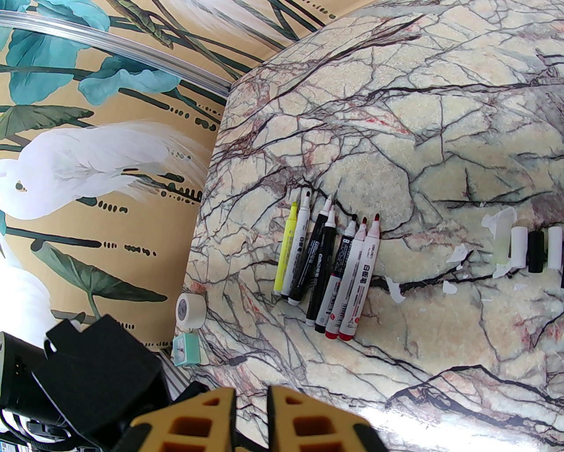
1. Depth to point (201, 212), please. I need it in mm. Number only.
653
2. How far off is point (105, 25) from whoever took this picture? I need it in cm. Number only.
51.7
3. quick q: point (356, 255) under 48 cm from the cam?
Yes.
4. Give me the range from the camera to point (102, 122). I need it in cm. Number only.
60.3
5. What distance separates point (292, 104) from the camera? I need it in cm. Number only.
46.2
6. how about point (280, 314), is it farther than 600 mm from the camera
No.
